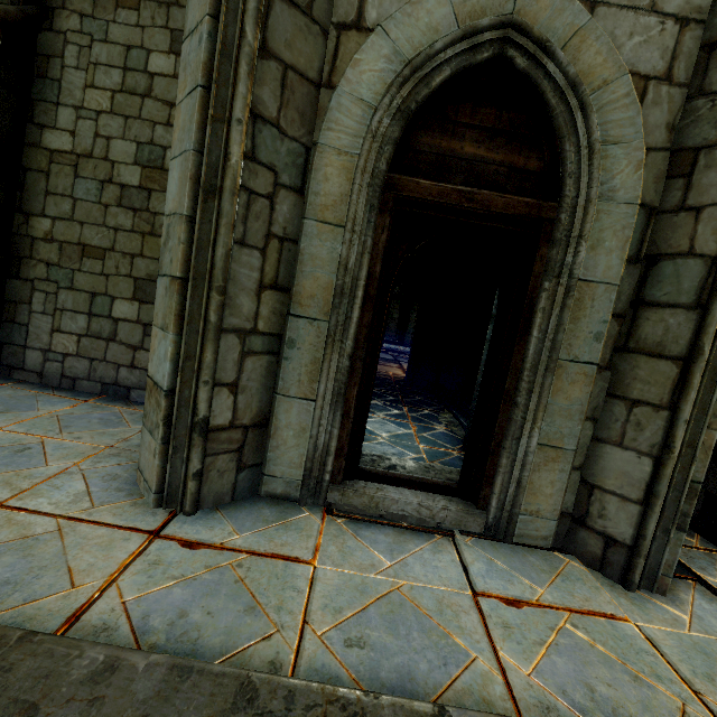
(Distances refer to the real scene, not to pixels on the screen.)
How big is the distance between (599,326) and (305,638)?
2.97m

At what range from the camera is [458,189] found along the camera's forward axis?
283 cm

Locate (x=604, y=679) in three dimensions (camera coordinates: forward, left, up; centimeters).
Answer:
(197, -135, -177)

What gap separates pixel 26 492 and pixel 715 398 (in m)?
5.06

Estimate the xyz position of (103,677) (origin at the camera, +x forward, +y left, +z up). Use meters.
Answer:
(1.43, 1.02, -1.27)

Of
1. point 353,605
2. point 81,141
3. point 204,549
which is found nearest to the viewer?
point 353,605

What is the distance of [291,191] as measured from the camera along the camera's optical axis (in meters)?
2.74

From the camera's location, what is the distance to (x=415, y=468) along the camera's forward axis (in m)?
3.89

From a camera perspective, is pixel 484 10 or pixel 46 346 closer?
pixel 484 10

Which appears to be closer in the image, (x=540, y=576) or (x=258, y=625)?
(x=258, y=625)

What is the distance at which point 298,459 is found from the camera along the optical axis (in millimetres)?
3053

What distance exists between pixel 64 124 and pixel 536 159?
19.2 feet

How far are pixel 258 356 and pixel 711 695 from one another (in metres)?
3.43

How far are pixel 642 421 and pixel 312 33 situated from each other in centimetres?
382

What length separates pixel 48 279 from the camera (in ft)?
16.0

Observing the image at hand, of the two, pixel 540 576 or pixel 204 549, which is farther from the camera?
pixel 540 576

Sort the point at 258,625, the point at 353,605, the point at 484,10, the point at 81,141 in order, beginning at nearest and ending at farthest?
the point at 258,625, the point at 353,605, the point at 484,10, the point at 81,141

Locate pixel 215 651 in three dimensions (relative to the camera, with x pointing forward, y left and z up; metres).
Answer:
(1.75, 0.70, -1.43)

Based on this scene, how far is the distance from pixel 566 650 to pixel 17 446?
4.57m

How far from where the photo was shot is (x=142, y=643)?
1.72 m

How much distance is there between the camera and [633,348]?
285cm

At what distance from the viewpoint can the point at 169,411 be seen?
2.61 metres

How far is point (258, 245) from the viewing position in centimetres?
265
